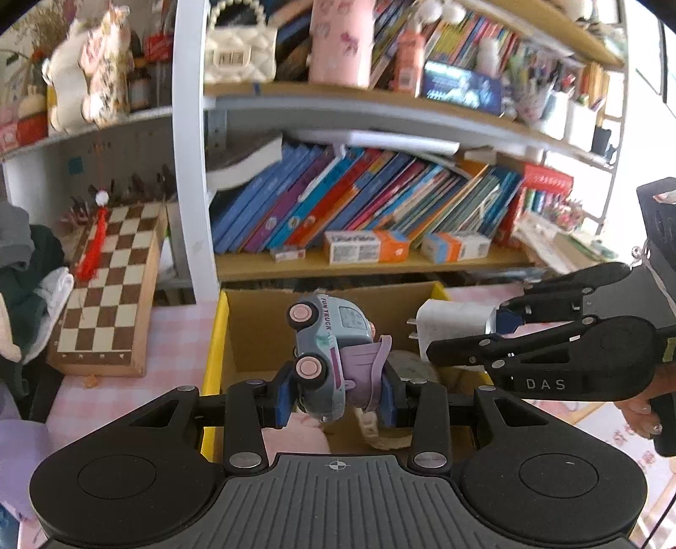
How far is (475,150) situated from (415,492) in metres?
0.74

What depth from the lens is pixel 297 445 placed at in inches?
9.42

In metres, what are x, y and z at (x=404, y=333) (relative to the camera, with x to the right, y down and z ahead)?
(0.079, 0.051, 0.372)

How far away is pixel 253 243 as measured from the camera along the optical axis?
54.0 cm

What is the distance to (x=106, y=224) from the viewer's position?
39.7 centimetres

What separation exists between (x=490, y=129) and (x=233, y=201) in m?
0.54

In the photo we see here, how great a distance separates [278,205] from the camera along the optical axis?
51.8cm

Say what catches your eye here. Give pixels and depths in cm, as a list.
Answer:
- open yellow-rimmed cardboard box (213, 338): 24.3 cm
- bookshelf (380, 270): 55.2 cm

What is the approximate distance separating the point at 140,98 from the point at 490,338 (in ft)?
1.83

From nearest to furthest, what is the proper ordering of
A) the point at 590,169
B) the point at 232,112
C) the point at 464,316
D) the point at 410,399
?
1. the point at 410,399
2. the point at 464,316
3. the point at 232,112
4. the point at 590,169

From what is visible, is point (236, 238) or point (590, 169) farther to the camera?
point (590, 169)

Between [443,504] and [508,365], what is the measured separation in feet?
0.36

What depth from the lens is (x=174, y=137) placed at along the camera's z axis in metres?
0.34

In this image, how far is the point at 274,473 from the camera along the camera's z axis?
5.6cm

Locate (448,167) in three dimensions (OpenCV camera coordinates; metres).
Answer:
(0.209, -0.238, 0.547)

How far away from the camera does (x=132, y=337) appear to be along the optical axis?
0.32 metres

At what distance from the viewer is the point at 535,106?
0.43 m

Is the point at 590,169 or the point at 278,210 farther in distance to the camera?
the point at 590,169
